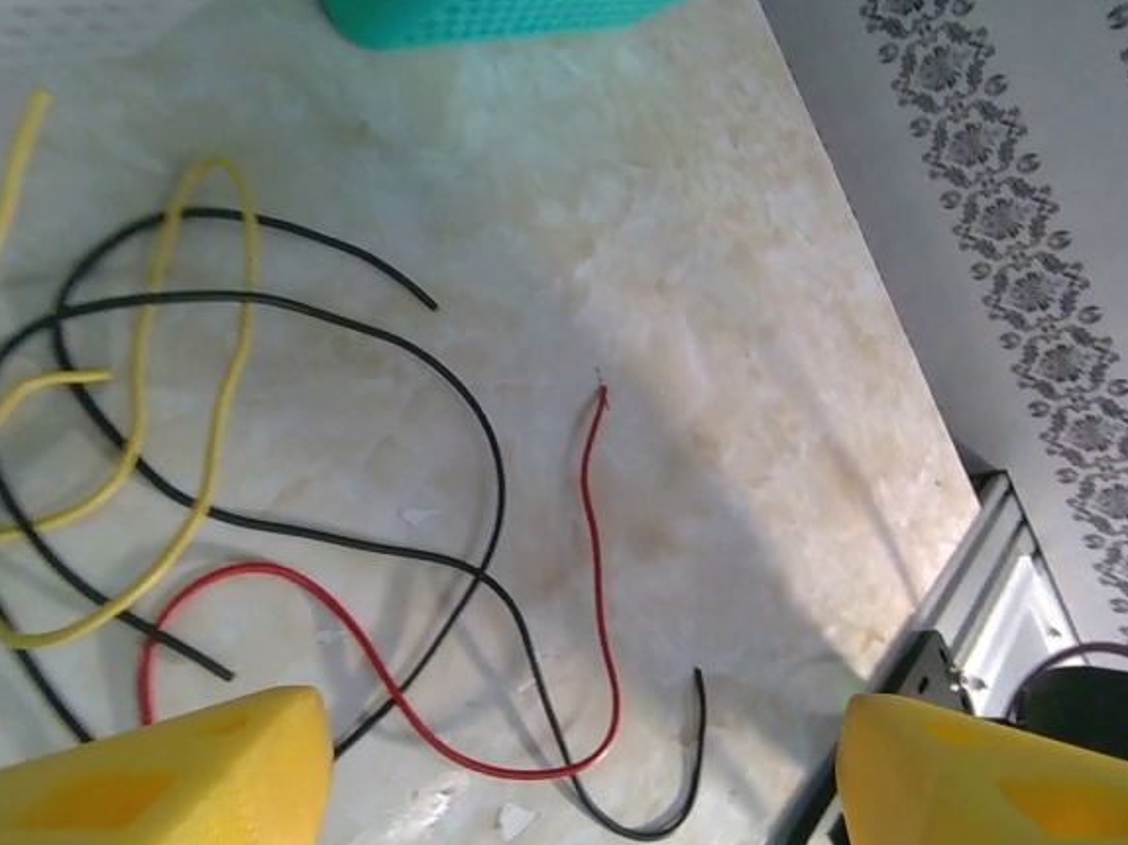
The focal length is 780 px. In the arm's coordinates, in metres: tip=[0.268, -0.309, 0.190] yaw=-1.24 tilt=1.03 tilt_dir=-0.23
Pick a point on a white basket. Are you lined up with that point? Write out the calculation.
White basket: pixel (26, 18)
Where the gripper would land if lowered straight down: (176, 731)
Gap right in the image ≈ -0.079 m
Gap up in the image ≈ 0.177 m
Image right, in the arm's axes = (cos(yaw), sin(yaw)) = (cos(-1.24), sin(-1.24)) = (0.325, -0.946)
Image up, in the arm's axes = (-sin(yaw), cos(yaw)) = (0.946, 0.325)
Move = gap right * image right + gap up * image up = -0.079 * (0.325, -0.946) + 0.177 * (0.946, 0.325) = (0.142, 0.132) m
Goal = tip + move = (0.268, -0.309) + (0.142, 0.132) = (0.410, -0.177) m
Distance to move = sqrt(0.142^2 + 0.132^2) = 0.194 m
Lined up (within 0.02 m)? 0.194 >= 0.02, so no
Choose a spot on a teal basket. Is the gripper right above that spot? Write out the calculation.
Teal basket: pixel (380, 8)
Where the gripper would land if lowered straight down: (176, 731)
Gap right in the image ≈ 0.014 m
Gap up in the image ≈ 0.249 m
Image right, in the arm's axes = (cos(yaw), sin(yaw)) = (cos(-1.24), sin(-1.24)) = (0.325, -0.946)
Image up, in the arm's axes = (-sin(yaw), cos(yaw)) = (0.946, 0.325)
Move = gap right * image right + gap up * image up = 0.014 * (0.325, -0.946) + 0.249 * (0.946, 0.325) = (0.240, 0.068) m
Goal = tip + move = (0.268, -0.309) + (0.240, 0.068) = (0.508, -0.241) m
Distance to move = sqrt(0.240^2 + 0.068^2) = 0.249 m
Lined up (within 0.02 m)? 0.249 >= 0.02, so no
